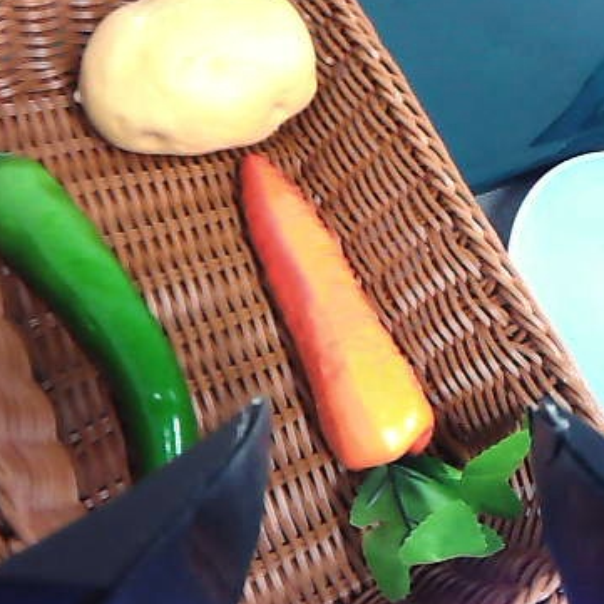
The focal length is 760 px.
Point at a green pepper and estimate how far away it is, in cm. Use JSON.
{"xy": [19, 211], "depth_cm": 25.1}
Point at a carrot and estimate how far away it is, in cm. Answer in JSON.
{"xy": [335, 347], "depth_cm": 27.1}
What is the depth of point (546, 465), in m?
0.108
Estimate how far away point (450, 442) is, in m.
0.308
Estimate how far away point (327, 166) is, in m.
0.336
